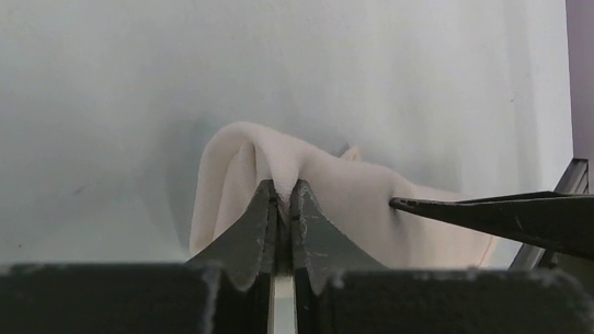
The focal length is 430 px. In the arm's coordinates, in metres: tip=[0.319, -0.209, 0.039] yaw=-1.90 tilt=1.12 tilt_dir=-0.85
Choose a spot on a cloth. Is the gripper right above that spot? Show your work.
Cloth: pixel (246, 154)
Going straight down, the gripper lands at: (249, 186)
Gap right in the picture ≈ -0.004 m
Gap up in the picture ≈ 0.012 m
Picture right, in the arm's axes = (cos(yaw), sin(yaw)) = (cos(-1.90), sin(-1.90)) = (-0.323, -0.946)
Picture up, in the arm's axes = (-sin(yaw), cos(yaw)) = (0.946, -0.323)
Move = gap right × picture right + gap up × picture up = -0.004 × (-0.323, -0.946) + 0.012 × (0.946, -0.323) = (0.013, 0.000) m
Goal = tip + move = (0.319, -0.209) + (0.013, 0.000) = (0.332, -0.209) m
Distance to move = √(0.013² + 0.000²) = 0.013 m
Lined up (within 0.02 m)? 0.013 < 0.02, so yes
